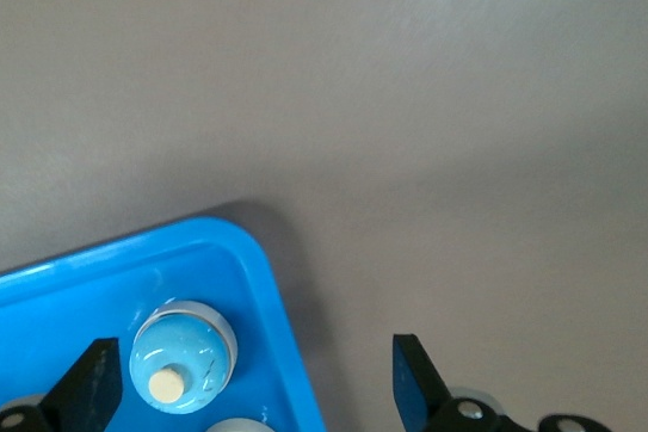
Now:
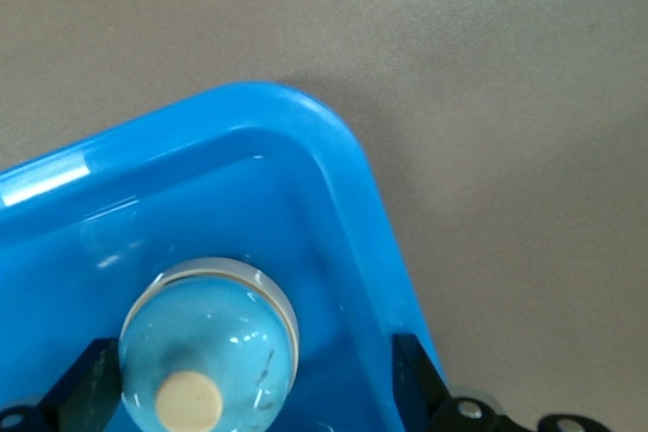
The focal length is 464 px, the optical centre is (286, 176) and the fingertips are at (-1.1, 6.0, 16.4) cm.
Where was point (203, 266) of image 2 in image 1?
[182, 307]
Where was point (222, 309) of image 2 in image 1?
[189, 335]
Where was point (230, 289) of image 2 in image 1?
[195, 323]
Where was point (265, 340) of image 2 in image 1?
[211, 353]
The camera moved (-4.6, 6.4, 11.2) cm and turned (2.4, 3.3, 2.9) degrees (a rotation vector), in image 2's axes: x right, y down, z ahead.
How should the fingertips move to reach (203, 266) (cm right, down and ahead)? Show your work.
Same point in image 1: (182, 307)
Lens distortion: small
With the camera's turn undone = (182, 307) rotated by (-2.4, -3.3, -2.9) degrees = (159, 336)
Parallax in y = 336 - 266 = 70 px
Pixels from centre = 336 - 176 = 160 px
Depth = (focal length * move down - pixels from centre * move ahead) / parallax = (464 * 6.4 - 160 * 11.2) / 70 = (2969.6 - 1792) / 70 = 1177.6 / 70 = 16.8 cm
Right of the camera = (x - centre x) * depth / focal length = (203 - 286) * 16.8 / 464 = -3.0 cm
Down from the camera = (y - centre y) * depth / focal length = (266 - 176) * 16.8 / 464 = 3.3 cm
Offset = (right, down, depth) - fingertips = (-3.0, 3.3, 16.8) - (-1.1, 6.0, 16.4) = (-1.9, -2.7, 0.4) cm
Would closing now pinch that exact spot? no
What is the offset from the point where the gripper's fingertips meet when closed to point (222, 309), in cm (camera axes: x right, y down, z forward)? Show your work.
Same point in image 1: (189, 335)
Lens distortion: small
With the camera's turn undone = (189, 335) rotated by (-2.4, -3.3, -2.9) degrees = (168, 365)
Parallax in y = 365 - 309 = 56 px
Pixels from centre = 365 - 176 = 189 px
Depth = (focal length * move down - pixels from centre * move ahead) / parallax = (464 * 6.4 - 189 * 11.2) / 56 = (2969.6 - 2116.8) / 56 = 852.8 / 56 = 15.2 cm
Right of the camera = (x - centre x) * depth / focal length = (222 - 286) * 15.2 / 464 = -2.1 cm
Down from the camera = (y - centre y) * depth / focal length = (309 - 176) * 15.2 / 464 = 4.4 cm
Offset = (right, down, depth) - fingertips = (-2.1, 4.4, 15.2) - (-1.1, 6.0, 16.4) = (-1.0, -1.6, -1.2) cm
Would closing now pinch that exact spot? maybe
